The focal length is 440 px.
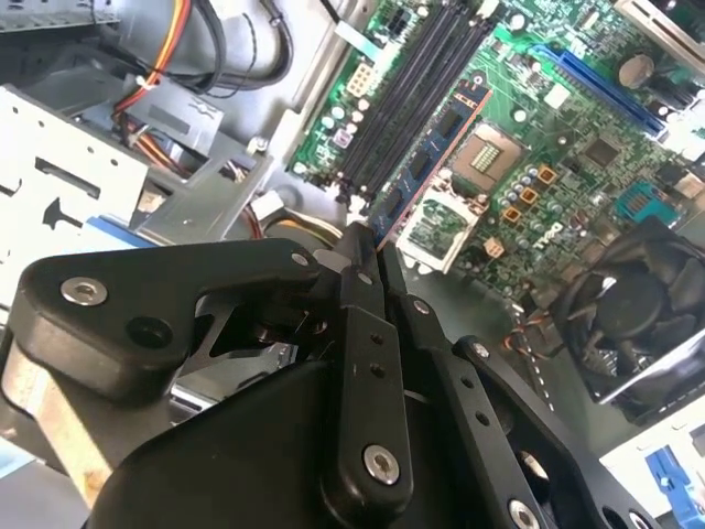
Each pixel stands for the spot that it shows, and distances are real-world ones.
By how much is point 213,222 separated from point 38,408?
17.7 cm

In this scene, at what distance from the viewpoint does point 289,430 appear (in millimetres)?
69

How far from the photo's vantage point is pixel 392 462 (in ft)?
0.208

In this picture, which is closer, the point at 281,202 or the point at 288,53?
the point at 288,53

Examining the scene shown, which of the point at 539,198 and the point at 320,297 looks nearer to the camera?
the point at 320,297

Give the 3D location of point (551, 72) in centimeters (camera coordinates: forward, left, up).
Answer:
(28.3, -13.1, 12.6)

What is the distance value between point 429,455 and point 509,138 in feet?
0.910

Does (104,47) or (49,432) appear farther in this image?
(104,47)

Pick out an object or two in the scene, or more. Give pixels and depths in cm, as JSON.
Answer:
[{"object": "ram", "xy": [431, 155], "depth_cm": 14.4}]

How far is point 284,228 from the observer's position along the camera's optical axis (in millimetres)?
372

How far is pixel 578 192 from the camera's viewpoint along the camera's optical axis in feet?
1.066

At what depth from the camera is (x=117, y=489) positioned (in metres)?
0.051

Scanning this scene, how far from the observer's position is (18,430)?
7.3 centimetres

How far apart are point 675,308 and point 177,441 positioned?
0.865ft

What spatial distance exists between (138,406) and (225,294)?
27 mm

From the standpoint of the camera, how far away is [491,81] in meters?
0.289

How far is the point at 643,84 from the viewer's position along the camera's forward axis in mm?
279

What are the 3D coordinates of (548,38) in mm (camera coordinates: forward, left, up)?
(273, -124, 143)
